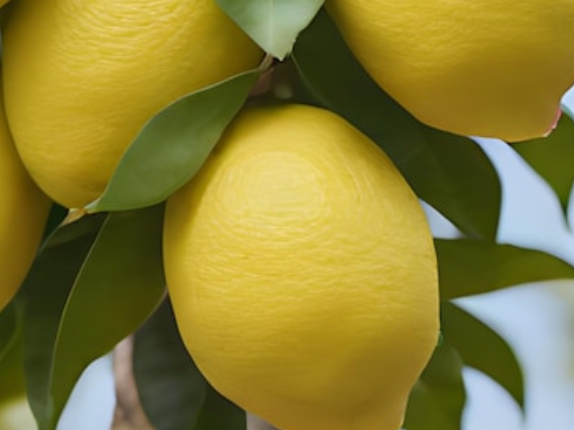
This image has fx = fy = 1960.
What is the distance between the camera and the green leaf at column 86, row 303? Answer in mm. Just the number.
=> 490
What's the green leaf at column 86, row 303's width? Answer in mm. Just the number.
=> 30
